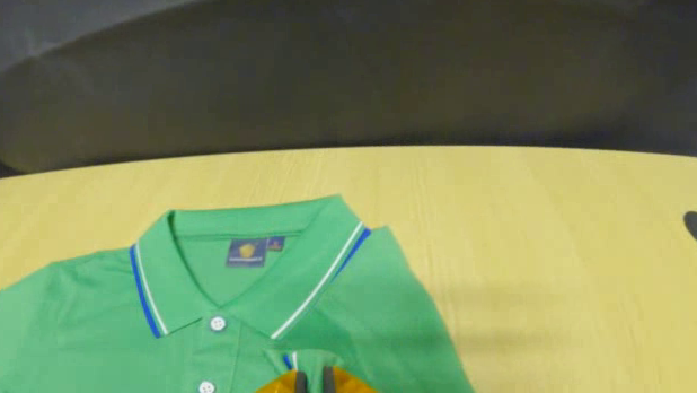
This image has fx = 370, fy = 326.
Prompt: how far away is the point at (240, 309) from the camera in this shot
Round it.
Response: Roughly 21 cm from the viewpoint.

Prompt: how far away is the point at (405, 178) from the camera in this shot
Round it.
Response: Roughly 33 cm from the viewpoint.

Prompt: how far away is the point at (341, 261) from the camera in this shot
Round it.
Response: Roughly 24 cm from the viewpoint.

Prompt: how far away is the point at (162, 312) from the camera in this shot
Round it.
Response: Roughly 20 cm from the viewpoint.

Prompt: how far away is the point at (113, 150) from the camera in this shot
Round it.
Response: Roughly 38 cm from the viewpoint.

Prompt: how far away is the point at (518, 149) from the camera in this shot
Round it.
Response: Roughly 36 cm from the viewpoint.

